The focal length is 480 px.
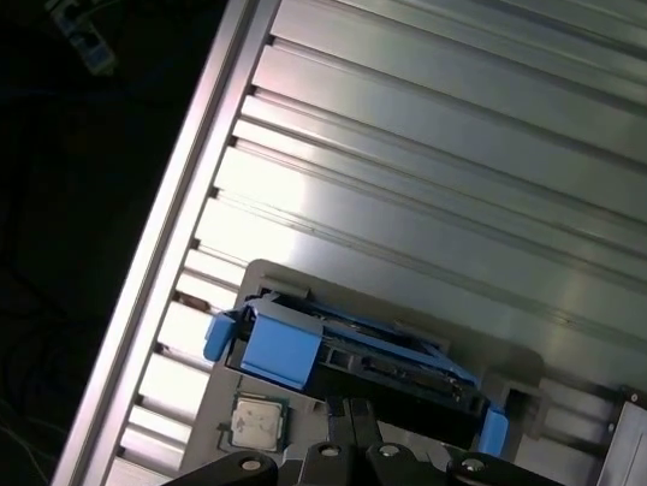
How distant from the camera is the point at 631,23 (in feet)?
1.122

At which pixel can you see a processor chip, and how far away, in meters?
[256, 424], 0.318 meters

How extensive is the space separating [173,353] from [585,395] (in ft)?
0.963

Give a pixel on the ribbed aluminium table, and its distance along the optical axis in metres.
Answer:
(474, 124), 0.341 metres

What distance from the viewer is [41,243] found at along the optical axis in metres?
1.139

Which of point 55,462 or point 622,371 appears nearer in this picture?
point 622,371

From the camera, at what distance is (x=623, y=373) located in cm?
33.5

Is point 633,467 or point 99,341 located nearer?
point 633,467

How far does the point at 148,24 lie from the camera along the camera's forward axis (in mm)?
1144

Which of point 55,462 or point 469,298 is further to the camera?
point 55,462

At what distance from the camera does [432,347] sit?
0.288m

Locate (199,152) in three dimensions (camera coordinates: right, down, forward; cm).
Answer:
(-9.2, -6.7, 34.8)

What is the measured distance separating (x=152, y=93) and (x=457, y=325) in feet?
3.420

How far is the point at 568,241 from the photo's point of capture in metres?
0.338

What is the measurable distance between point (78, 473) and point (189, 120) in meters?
0.266

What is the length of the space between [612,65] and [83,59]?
1167mm

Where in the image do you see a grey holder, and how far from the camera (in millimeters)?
(261, 273), 334 millimeters

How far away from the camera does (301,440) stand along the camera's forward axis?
327 millimetres

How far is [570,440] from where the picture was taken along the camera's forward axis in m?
0.334

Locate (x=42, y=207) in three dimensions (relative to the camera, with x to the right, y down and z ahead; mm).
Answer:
(-683, -86, 1138)
